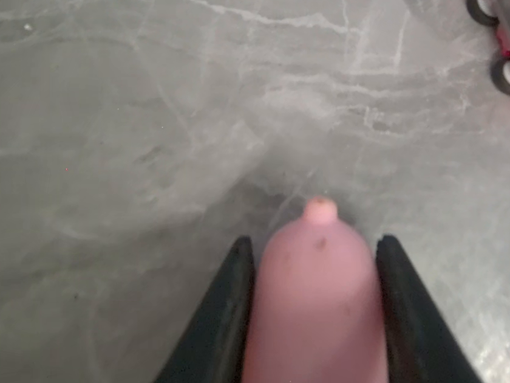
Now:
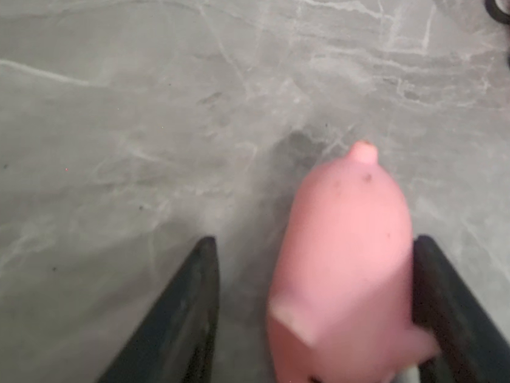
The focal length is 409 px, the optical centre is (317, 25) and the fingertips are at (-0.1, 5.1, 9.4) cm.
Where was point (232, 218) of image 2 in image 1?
[180, 295]
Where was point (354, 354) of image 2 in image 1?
out of view
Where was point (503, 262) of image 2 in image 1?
[478, 310]
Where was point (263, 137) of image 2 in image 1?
[212, 196]
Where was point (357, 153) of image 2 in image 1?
[312, 214]
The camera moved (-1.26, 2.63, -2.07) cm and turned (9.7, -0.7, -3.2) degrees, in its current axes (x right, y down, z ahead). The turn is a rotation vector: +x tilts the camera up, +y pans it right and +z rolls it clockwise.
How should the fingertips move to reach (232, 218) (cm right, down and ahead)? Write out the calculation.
Match in image 1: (180, 295)
Lens distortion: small
Corrected for the turn = (180, 295) rotated by (-9.7, 0.7, 3.2) degrees = (148, 397)
Disparity in y = 397 - 218 = 179 px
Pixels from centre = 397 - 25 = 372 px
Depth = (focal length * move down - pixels from centre * move ahead) / disparity = (409 * 2.63 - 372 * (-2.07)) / 179 = (1075.67 - (-770.04)) / 179 = 1845.71 / 179 = 10.3 cm
Right of the camera ≈ -2.1 cm
Down from the camera ≈ 4.5 cm
From the fingertips = (right, down, depth) - fingertips = (-2.1, 4.5, 10.3) - (-0.1, 5.1, 9.4) = (-2.0, -0.6, 0.9) cm
Would closing now pinch that exact spot? maybe
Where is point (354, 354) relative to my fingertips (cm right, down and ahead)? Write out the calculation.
Match in image 1: out of view, so can't triangulate
Estimated depth ≈ 7.4 cm
Right of the camera ≈ 0.7 cm
Down from the camera ≈ 5.6 cm
From the fingertips = (right, down, depth) - fingertips = (0.7, 5.6, 7.4) - (-0.1, 5.1, 9.4) = (0.8, 0.5, -2.0) cm
Would closing now pinch that exact spot? yes
